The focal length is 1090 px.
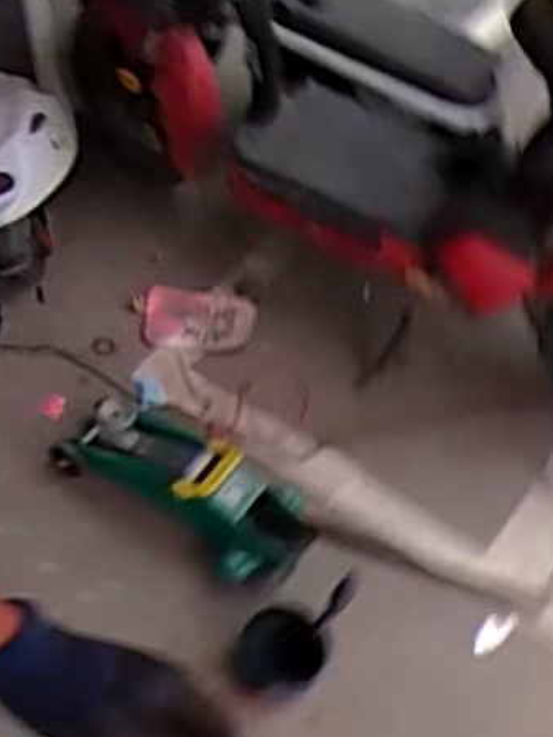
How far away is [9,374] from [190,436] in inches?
11.32

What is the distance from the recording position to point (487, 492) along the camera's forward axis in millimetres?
1627

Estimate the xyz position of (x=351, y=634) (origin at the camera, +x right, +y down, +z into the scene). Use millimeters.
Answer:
(107, 378, 1527)

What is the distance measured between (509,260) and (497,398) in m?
0.268

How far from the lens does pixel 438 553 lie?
158.0cm

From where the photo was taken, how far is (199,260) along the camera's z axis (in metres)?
1.854

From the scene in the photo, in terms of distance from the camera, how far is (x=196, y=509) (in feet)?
4.770

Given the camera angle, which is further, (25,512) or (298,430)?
(298,430)

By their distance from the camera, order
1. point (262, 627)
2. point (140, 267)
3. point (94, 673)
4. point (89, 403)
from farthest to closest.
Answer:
point (140, 267), point (89, 403), point (262, 627), point (94, 673)

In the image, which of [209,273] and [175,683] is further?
[209,273]

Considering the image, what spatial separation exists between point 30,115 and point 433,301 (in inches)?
25.66

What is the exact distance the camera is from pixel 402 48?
1847 millimetres

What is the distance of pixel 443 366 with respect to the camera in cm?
177.0

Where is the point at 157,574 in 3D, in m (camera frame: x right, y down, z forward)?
(-0.160, 0.277, 1.446)

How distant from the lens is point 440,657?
59.89 inches

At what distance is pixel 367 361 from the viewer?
1806 mm

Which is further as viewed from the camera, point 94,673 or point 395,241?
point 395,241

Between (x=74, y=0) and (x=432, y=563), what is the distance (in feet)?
3.302

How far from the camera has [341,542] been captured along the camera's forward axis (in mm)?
1441

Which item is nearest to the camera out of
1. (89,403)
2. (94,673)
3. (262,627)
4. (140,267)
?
(94,673)

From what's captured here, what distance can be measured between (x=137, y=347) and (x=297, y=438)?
27.7 centimetres

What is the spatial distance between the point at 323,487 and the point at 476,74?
0.725 metres

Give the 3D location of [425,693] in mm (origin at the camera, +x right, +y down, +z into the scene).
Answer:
(207, 452, 1487)
